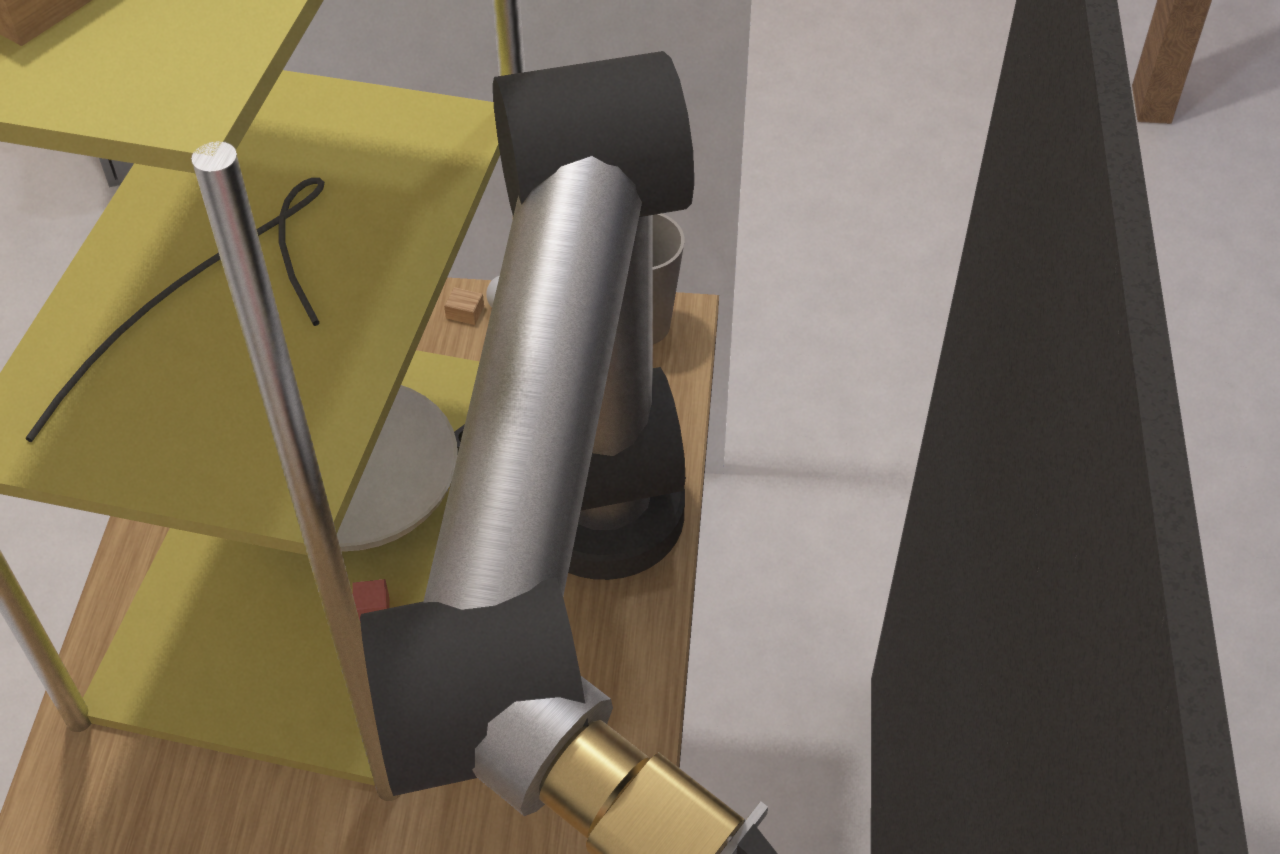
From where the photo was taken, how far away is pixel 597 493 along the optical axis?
1.273m

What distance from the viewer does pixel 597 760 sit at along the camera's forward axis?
87.3 cm

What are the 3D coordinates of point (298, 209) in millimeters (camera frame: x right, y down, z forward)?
(-247, -157, 1158)

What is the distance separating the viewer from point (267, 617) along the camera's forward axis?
4.304ft

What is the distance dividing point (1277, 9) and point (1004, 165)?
6.670ft

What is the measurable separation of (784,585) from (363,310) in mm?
1208

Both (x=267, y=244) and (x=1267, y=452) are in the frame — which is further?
(x=1267, y=452)

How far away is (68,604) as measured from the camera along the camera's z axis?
2188mm

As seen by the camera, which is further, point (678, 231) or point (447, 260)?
point (678, 231)

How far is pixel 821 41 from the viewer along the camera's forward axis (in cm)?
295.1

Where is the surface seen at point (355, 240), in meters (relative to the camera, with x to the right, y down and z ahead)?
(-0.203, -0.133, 1.142)

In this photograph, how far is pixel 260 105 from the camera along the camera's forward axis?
772 millimetres

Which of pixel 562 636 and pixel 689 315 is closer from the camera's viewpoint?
pixel 562 636

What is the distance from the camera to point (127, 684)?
1273 mm

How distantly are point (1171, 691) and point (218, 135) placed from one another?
49.7cm

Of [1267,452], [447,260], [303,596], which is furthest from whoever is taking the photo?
[1267,452]

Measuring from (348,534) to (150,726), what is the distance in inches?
8.82

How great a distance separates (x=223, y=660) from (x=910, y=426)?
133.0 cm

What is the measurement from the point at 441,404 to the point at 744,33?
562 millimetres

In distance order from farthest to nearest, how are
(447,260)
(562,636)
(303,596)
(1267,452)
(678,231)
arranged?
(1267,452) → (678,231) → (303,596) → (447,260) → (562,636)

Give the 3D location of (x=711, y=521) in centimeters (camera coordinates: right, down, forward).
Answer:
(10.1, 13.4, 227.1)

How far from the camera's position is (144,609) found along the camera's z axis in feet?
4.321

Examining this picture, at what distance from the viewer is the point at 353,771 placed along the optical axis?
1.225 m
